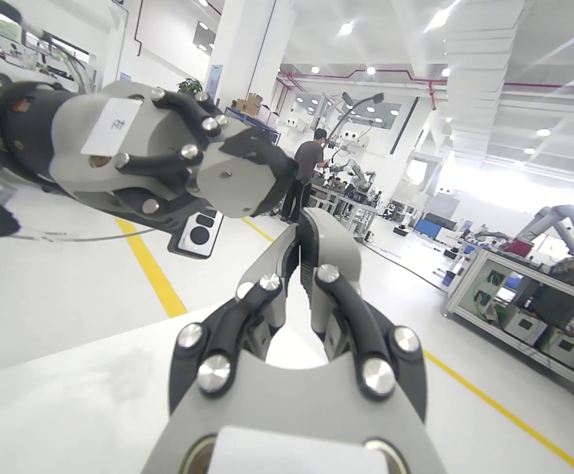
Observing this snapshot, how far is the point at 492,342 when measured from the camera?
2.297 m

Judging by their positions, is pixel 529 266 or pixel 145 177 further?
pixel 529 266

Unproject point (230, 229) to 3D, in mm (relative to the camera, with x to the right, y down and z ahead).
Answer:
(-694, -100, 2709)

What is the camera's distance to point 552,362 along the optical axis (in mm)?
2038

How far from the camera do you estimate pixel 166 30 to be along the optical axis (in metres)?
5.252

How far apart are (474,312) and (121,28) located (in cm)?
870.8

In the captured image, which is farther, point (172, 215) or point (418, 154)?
point (418, 154)

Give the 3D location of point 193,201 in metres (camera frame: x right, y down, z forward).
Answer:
(-0.051, -0.020, 0.119)

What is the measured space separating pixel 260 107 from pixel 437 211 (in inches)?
220.72

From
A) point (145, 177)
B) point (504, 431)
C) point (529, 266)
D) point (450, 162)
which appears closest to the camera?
point (145, 177)

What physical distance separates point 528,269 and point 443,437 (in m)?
2.227

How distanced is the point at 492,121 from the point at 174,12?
8270mm

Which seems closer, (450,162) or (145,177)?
(145,177)

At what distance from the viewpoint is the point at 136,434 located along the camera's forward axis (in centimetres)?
25.5

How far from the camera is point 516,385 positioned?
173.3cm

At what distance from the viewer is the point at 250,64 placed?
422.3cm

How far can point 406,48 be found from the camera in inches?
171.51

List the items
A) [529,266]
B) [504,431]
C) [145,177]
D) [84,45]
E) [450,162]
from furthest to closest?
[450,162], [84,45], [529,266], [504,431], [145,177]

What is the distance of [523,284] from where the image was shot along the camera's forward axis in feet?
7.604

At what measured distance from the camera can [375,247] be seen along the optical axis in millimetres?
4374

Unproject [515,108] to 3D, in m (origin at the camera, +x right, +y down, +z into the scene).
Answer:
(5.117, -2.890, 4.365)

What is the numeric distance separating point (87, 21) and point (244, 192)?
792.6 centimetres

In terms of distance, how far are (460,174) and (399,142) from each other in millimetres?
1982
